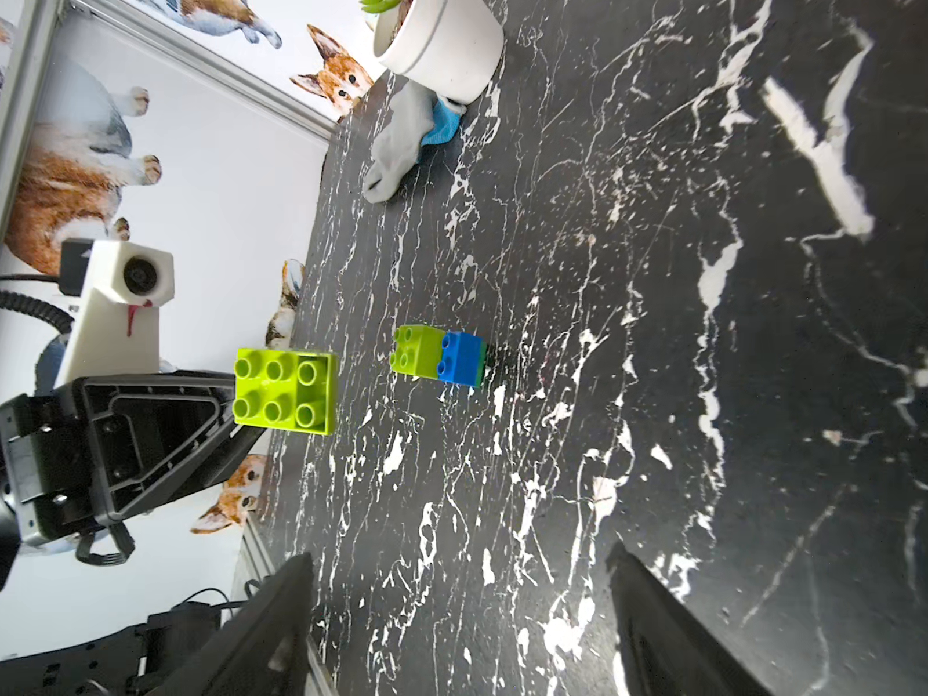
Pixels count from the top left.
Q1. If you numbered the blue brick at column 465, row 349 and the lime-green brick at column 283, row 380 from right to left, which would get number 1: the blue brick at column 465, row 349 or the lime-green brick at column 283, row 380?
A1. the blue brick

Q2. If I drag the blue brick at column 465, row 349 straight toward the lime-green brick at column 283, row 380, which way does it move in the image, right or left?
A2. left

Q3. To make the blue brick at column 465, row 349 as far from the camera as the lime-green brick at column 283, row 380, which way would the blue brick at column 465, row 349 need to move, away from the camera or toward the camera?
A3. toward the camera

